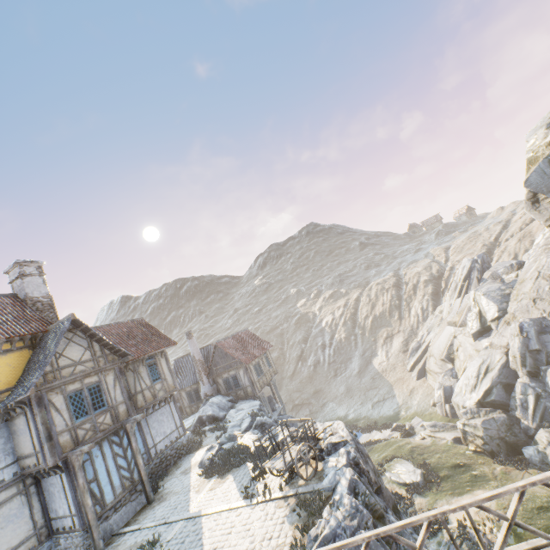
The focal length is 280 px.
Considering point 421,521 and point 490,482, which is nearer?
point 421,521

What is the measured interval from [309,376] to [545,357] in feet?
110

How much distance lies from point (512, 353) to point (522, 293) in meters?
5.68

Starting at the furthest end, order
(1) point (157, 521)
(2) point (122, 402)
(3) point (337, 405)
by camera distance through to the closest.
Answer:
(3) point (337, 405) > (2) point (122, 402) > (1) point (157, 521)

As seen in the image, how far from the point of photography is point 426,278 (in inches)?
1991

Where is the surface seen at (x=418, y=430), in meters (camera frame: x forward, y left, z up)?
(26.41, -13.74, -14.89)

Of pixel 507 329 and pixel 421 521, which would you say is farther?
pixel 507 329

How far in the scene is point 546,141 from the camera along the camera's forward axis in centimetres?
1955

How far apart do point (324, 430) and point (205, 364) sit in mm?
17895

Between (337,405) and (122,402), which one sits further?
(337,405)

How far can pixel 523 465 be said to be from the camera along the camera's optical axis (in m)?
17.2

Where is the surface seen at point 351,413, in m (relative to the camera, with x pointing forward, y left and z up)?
(35.66, -9.86, -18.00)

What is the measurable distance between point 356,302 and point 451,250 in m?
21.8

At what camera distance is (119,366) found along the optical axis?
15.3m

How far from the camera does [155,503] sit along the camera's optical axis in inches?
525

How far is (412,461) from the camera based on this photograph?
2089 cm

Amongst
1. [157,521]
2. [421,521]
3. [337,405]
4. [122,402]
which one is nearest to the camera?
[421,521]

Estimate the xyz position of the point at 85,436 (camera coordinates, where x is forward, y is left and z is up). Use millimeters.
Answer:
(12578, 8667, -7370)

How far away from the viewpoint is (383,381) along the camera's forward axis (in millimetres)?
38156

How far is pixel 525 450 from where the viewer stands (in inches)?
672

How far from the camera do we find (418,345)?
127 feet

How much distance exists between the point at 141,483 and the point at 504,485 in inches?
792

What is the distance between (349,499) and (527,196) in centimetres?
2851
